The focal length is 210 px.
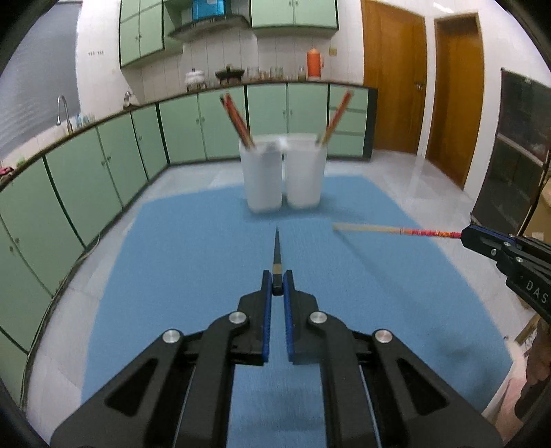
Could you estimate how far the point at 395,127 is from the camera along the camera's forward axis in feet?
7.043

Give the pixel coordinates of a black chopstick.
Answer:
(276, 251)

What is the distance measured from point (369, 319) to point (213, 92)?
6.697 feet

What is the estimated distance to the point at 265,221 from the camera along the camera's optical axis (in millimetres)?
372

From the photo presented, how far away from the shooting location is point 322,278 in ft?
0.871

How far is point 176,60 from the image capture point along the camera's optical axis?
173.9 cm

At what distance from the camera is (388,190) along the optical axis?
150.1cm

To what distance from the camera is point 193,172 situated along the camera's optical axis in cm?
189.8

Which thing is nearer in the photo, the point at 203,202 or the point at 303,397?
the point at 303,397

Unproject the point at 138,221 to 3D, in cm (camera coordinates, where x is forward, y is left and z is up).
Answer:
(38.9, 29.9, 0.9)

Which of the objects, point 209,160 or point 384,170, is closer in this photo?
point 384,170

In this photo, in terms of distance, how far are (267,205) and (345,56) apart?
238.3 centimetres

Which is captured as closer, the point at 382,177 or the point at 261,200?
the point at 261,200

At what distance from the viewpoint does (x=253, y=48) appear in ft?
5.584

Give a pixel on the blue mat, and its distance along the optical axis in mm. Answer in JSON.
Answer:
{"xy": [193, 261], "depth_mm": 298}

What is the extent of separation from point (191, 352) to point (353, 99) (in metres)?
2.038

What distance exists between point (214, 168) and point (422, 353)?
6.761 feet

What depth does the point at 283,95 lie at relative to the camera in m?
1.608

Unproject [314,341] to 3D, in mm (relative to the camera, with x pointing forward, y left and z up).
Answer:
(67, -13, -41)
